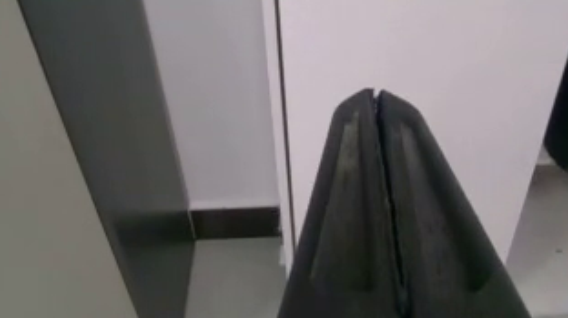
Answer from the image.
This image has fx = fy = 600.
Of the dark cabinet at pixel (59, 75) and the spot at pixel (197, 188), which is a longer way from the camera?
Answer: The spot at pixel (197, 188).
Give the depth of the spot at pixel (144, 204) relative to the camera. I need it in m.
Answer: That's 0.823 m.
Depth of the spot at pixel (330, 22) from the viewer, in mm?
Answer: I'd estimate 538 mm.
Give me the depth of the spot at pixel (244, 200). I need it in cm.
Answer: Looks like 107.6 cm.
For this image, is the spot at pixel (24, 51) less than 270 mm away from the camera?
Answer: no
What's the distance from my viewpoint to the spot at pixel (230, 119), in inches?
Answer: Estimated at 37.5 in.
